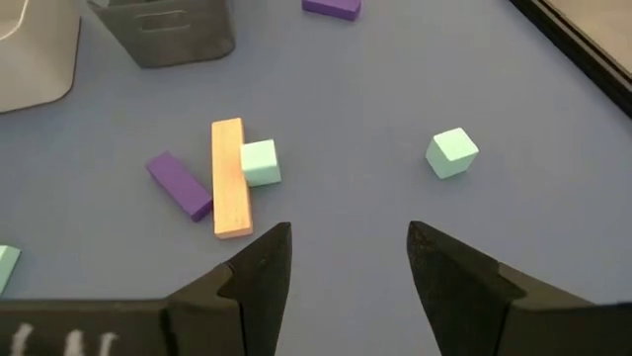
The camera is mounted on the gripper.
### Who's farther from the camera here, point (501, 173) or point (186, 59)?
point (186, 59)

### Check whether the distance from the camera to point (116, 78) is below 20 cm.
no

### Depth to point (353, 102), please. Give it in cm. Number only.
34.1

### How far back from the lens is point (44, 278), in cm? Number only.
25.5

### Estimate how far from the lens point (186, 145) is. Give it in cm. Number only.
31.8

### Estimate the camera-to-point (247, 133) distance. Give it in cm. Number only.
32.3

